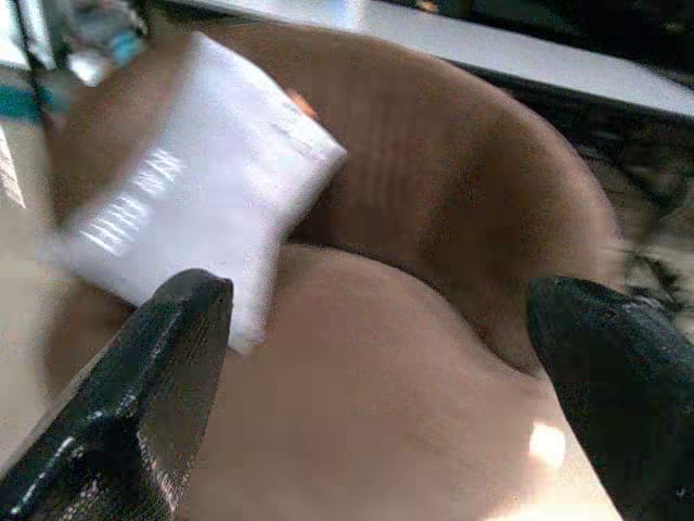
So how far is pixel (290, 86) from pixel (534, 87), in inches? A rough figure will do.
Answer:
19 in
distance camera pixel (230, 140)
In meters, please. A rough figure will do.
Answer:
0.59 m
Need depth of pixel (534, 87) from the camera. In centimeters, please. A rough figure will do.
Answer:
88 cm
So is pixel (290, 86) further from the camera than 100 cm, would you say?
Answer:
no
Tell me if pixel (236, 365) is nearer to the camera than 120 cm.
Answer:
yes
